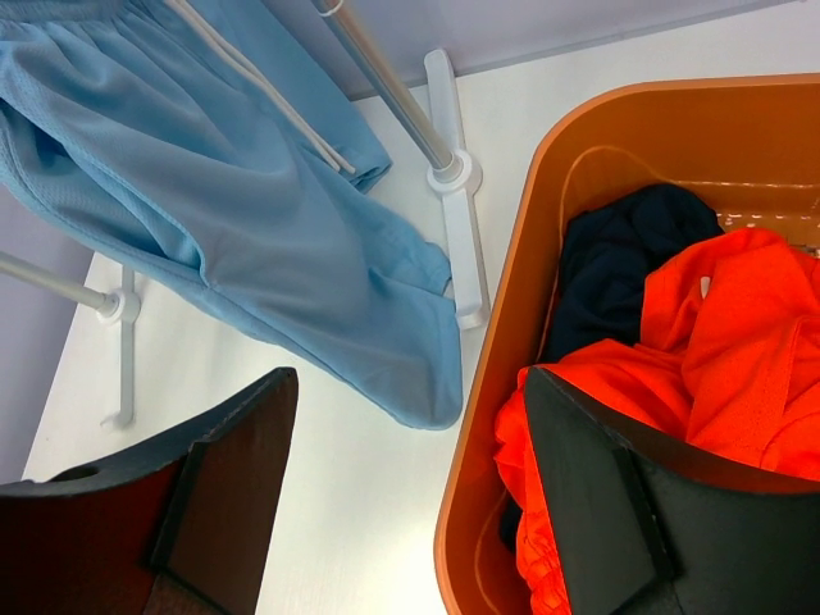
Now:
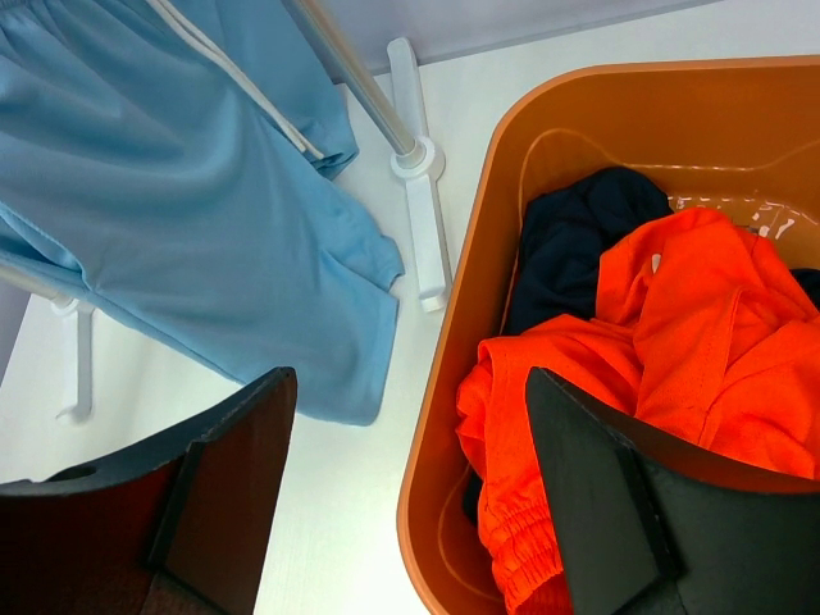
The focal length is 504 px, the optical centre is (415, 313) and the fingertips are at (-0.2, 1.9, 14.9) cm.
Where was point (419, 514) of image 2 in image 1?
[456, 538]
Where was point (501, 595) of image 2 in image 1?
out of view
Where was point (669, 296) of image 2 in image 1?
[721, 323]
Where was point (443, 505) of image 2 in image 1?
[481, 531]
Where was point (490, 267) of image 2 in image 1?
[530, 288]
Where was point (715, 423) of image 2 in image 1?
[773, 463]
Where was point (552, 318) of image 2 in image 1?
[594, 343]
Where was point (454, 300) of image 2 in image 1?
[494, 321]
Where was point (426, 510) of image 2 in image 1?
[463, 535]
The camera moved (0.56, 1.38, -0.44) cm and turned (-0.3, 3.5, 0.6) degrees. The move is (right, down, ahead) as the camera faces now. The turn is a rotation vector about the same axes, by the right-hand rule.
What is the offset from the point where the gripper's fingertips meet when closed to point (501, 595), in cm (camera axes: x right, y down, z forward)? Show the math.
In image 1: out of view, so can't triangulate
Depth ≈ 32.2 cm
Right of the camera ≈ 5.6 cm
Down from the camera ≈ 18.2 cm
From the fingertips = (right, down, depth) - fingertips = (5.6, 18.2, 32.2) - (-0.2, 1.9, 14.9) = (5.8, 16.3, 17.3) cm
Would the fingertips close on that exact spot? no
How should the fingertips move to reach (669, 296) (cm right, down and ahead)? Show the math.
In image 1: (721, 323)
Lens distortion: small
With the camera's turn undone = (721, 323) rotated by (0.3, -3.5, -0.6) degrees = (680, 317)
Shift in y = 317 - 296 = 21 px
Pixels from centre = 317 - 313 = 4 px
Depth = (focal length · move down - pixels from centre · move ahead) / shift = (504 · 1.38 - 4 · (-0.44)) / 21 = (695.52 - (-1.76)) / 21 = 697.28 / 21 = 33.2 cm
Right of the camera ≈ 16.9 cm
Down from the camera ≈ -1.1 cm
From the fingertips = (right, down, depth) - fingertips = (16.9, -1.1, 33.2) - (-0.2, 1.9, 14.9) = (17.1, -3.0, 18.3) cm
Would the fingertips close on that exact spot? no
